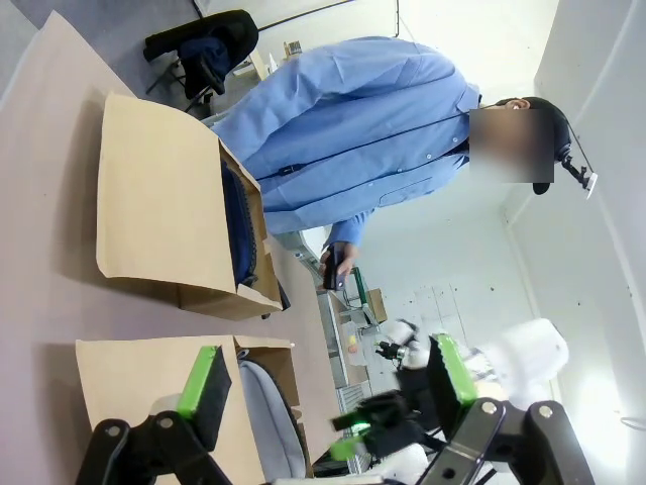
Question: From where this photo was taken, how far away is pixel (544, 297) (m)? A rough figure will do.
Answer: 3.6 m

Question: Estimate depth: pixel (428, 301). Measure in m. A rough figure will do.
Answer: 4.0 m

Question: How far does the camera sit from pixel (224, 36) (m)? A rough figure will do.
Answer: 1.8 m

Question: Which one is more distant from the lens: pixel (87, 105) or pixel (212, 177)?
Answer: pixel (212, 177)

Question: Pixel (598, 225) — depth (m)? A rough figure will do.
Answer: 2.5 m

